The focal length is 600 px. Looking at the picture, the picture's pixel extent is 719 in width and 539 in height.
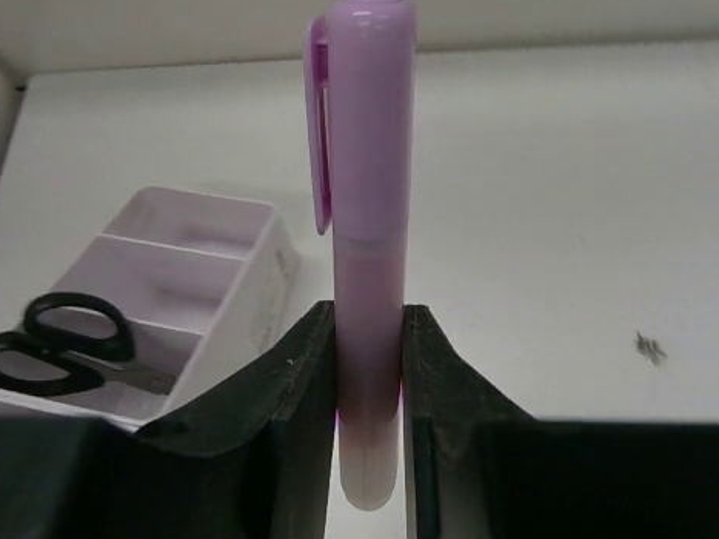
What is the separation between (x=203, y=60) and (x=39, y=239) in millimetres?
196

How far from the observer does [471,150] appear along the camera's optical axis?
0.456 meters

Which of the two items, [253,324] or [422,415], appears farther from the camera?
[253,324]

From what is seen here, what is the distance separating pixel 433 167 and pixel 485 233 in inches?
2.67

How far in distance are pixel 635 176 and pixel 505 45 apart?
158 millimetres

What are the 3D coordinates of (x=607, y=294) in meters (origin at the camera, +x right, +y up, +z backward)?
(0.168, -0.017, -0.399)

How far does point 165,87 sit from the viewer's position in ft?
1.682

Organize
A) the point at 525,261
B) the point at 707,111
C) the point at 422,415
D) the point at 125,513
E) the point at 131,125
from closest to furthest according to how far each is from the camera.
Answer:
1. the point at 125,513
2. the point at 422,415
3. the point at 525,261
4. the point at 707,111
5. the point at 131,125

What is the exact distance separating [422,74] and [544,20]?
0.351 ft

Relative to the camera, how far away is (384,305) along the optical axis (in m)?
0.111

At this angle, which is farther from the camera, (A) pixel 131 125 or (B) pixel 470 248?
(A) pixel 131 125

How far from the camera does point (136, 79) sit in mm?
520

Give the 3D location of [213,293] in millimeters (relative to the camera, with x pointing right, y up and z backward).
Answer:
(-92, -15, -385)

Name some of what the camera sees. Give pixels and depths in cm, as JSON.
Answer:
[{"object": "lilac highlighter", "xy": [371, 176], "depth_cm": 9.2}]

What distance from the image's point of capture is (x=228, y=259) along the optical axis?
34.3 centimetres

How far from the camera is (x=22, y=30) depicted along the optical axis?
483 millimetres

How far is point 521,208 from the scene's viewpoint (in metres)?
0.432

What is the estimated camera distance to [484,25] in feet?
1.561
